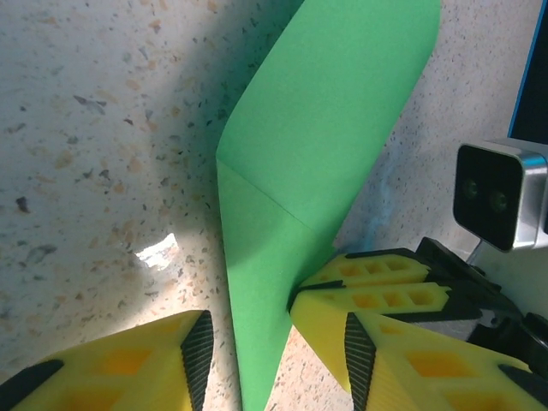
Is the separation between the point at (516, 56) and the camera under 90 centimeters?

yes

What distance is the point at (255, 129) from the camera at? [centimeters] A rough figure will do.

About 10 centimeters.

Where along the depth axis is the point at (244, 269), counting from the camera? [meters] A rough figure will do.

Roughly 0.12 meters from the viewpoint.

